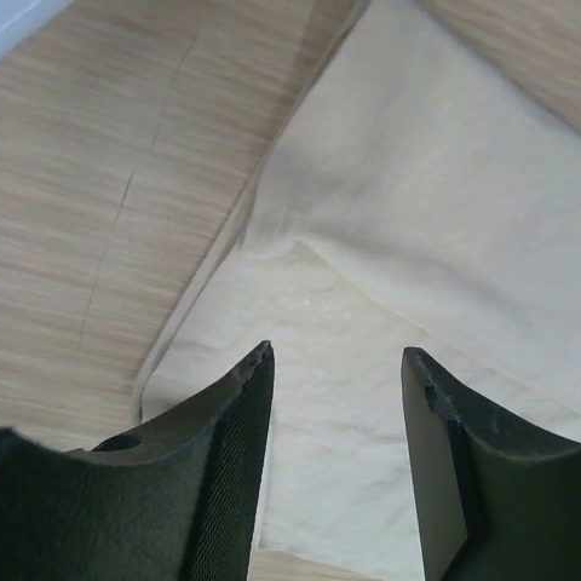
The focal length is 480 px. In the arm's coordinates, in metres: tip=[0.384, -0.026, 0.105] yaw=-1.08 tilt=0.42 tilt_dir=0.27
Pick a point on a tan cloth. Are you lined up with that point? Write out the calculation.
Tan cloth: pixel (421, 211)
Spot straight below the gripper: (323, 244)
Error right in the image ≈ 0.047 m
Error up in the image ≈ 0.017 m
Image right, in the arm's axes = (cos(yaw), sin(yaw)) = (cos(-1.08), sin(-1.08)) = (0.471, -0.882)
Image up, in the arm's axes = (-sin(yaw), cos(yaw)) = (0.882, 0.471)
Move = error right × image right + error up × image up = 0.047 × (0.471, -0.882) + 0.017 × (0.882, 0.471) = (0.037, -0.033) m
Goal = tip + move = (0.384, -0.026) + (0.037, -0.033) = (0.421, -0.059) m
Distance to move = √(0.037² + (-0.033)²) = 0.050 m
Lined up (within 0.02 m)? 0.050 ≥ 0.02, so no
